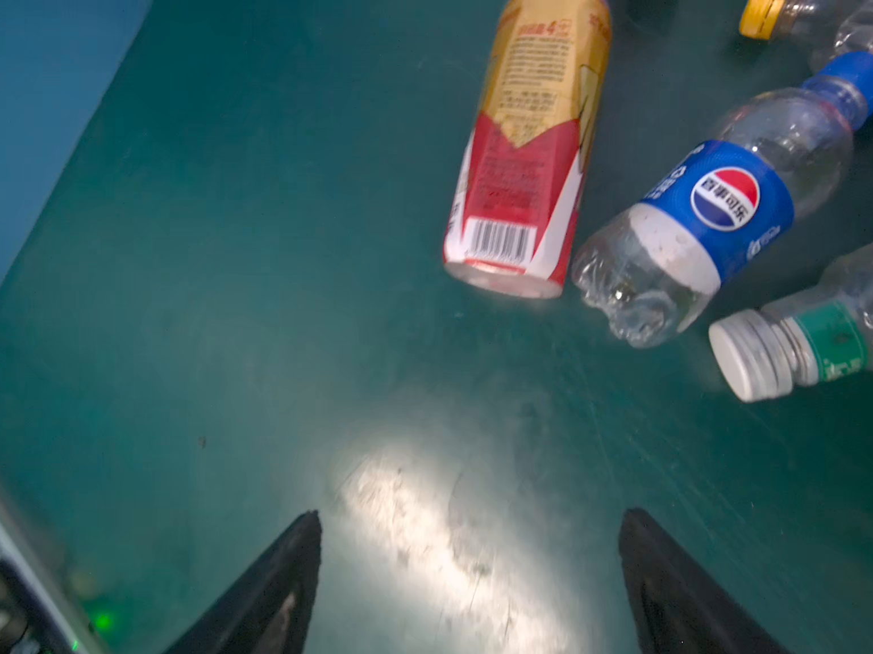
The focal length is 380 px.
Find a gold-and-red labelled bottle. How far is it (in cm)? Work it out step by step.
Position in the image: (529, 148)
Endpoints: (472, 131), (588, 153)
Span in the image = √((588 − 472)² + (153 − 131)²) = 118 px
Actual span ≈ 5.9 cm
Distance = focal length × actual span / span in the image = 380 × 5.9 / 118 = 19.0 cm
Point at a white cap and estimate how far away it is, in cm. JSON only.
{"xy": [751, 357], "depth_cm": 18.3}
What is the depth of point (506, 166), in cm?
18.5
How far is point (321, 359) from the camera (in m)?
0.277
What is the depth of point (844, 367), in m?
0.173
